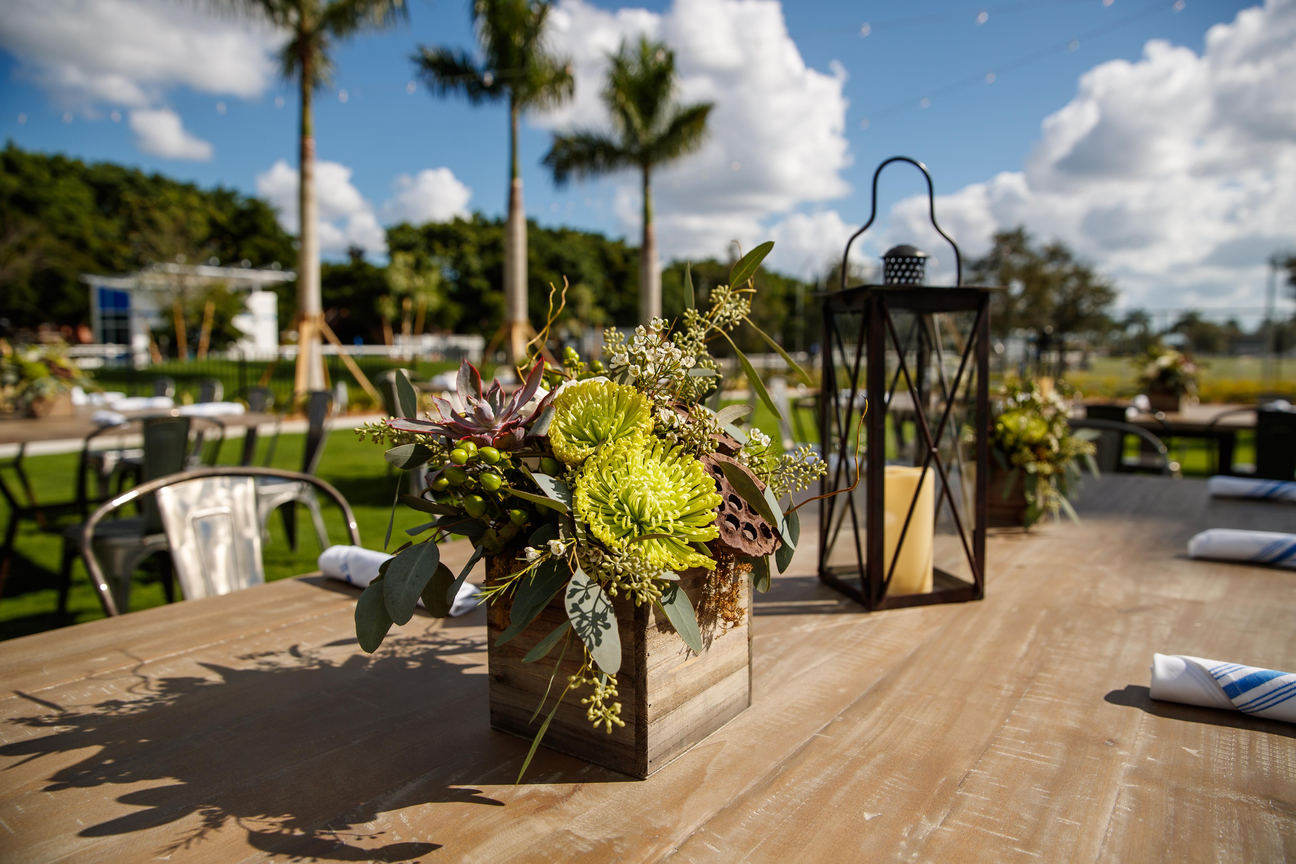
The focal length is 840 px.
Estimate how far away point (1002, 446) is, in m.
1.096
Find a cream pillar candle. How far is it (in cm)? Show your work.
Position in the image: (916, 533)
Edges: (909, 466), (910, 593)
Apparent size = √((910 - 909)² + (593 - 466)²) = 127 px
Physical size ≈ 12.1 cm
Distance from the camera = focal length · physical size / apparent size = 840 · 12.1 / 127 = 80.0 cm
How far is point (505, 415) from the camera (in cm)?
48.0
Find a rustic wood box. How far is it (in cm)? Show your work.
Position in the image: (643, 684)
Edges: (490, 697), (749, 671)
Apparent size = √((749 - 490)² + (697 - 671)²) = 260 px
Physical size ≈ 15.9 cm
Distance from the camera = focal length · physical size / apparent size = 840 · 15.9 / 260 = 51.4 cm
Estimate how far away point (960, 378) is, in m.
0.831
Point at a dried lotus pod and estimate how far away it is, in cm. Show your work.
Position in the image: (739, 513)
Edges: (710, 453), (758, 555)
Apparent size = √((758 - 710)² + (555 - 453)²) = 113 px
Physical size ≈ 6.6 cm
Distance from the camera = focal length · physical size / apparent size = 840 · 6.6 / 113 = 49.1 cm
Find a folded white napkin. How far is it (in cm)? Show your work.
Position in the image: (368, 570)
Edges: (320, 555), (478, 602)
Apparent size = √((478 - 320)² + (602 - 555)²) = 165 px
Physical size ≈ 16.7 cm
Distance from the camera = focal length · physical size / apparent size = 840 · 16.7 / 165 = 85.0 cm
